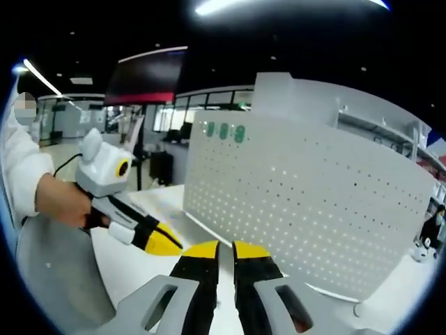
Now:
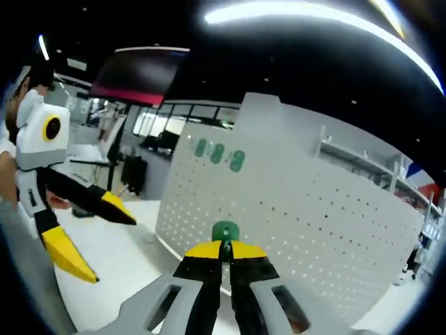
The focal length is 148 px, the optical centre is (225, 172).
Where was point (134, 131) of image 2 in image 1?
[155, 128]
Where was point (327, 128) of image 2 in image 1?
[341, 98]
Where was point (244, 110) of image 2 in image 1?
[258, 90]
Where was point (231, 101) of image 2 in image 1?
[243, 84]
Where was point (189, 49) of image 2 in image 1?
[187, 47]
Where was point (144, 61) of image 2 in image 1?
[149, 65]
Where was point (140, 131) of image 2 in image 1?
[161, 127]
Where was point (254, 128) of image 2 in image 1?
[270, 106]
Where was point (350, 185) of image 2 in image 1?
[341, 142]
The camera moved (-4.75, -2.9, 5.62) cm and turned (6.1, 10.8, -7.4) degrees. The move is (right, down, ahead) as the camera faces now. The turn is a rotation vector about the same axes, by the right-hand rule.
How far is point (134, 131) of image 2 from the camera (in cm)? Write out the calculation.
In image 1: (155, 128)
Lens distortion: too large to triangulate
Estimated depth ≈ 429.8 cm
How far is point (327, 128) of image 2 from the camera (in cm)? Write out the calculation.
In image 1: (341, 98)
Lens distortion: too large to triangulate
Estimated depth ≈ 219.2 cm
